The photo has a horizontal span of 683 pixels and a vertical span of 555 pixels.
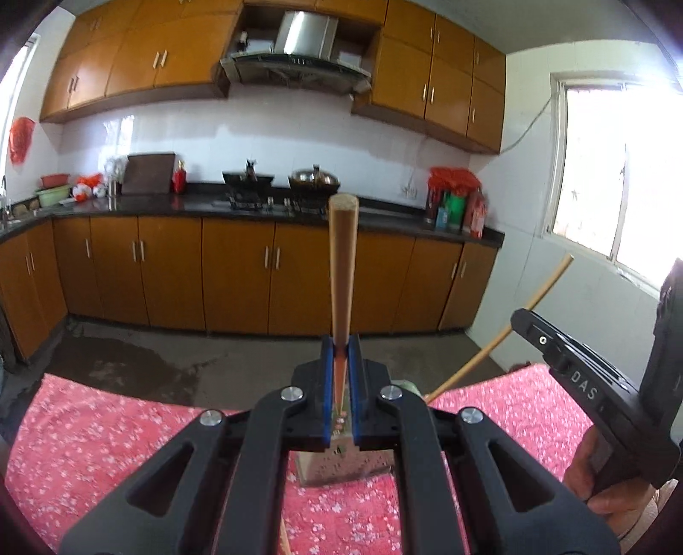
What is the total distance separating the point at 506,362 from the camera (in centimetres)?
146.4

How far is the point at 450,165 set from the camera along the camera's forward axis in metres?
1.827

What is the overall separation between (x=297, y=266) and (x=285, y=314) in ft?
0.918

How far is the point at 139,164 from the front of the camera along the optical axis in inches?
47.99

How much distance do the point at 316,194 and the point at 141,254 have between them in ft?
3.237

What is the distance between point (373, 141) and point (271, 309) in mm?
1289

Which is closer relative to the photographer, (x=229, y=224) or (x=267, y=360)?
(x=229, y=224)

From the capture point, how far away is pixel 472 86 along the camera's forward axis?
126.6 centimetres

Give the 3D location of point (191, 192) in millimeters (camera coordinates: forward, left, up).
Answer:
(1424, 948, 551)

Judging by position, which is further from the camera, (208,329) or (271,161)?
(271,161)

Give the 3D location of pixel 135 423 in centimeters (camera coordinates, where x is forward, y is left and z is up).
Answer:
(24.2, 28.8, -20.4)

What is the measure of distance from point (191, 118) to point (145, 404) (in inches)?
67.23

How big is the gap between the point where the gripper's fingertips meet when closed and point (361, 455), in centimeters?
17.9

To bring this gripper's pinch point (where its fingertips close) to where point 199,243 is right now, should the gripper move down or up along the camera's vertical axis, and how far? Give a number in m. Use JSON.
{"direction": "up", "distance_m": 0.201}

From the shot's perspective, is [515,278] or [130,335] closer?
[130,335]

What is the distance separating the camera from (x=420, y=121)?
4.480 feet

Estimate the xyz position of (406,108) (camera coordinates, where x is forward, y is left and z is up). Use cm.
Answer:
(126.2, -38.8, 99.1)

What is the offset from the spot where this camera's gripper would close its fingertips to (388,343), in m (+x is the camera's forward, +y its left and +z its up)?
(1.481, -0.309, -0.375)

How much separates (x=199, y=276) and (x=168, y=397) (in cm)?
60.7

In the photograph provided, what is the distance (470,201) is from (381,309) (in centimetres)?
101.5

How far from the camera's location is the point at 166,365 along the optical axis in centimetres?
104.4

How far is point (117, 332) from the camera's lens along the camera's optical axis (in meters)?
1.112

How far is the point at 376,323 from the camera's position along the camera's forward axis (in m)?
1.555

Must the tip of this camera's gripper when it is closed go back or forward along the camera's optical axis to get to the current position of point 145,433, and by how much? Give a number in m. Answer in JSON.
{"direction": "forward", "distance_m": 0.106}

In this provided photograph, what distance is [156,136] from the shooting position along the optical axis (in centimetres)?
123.0
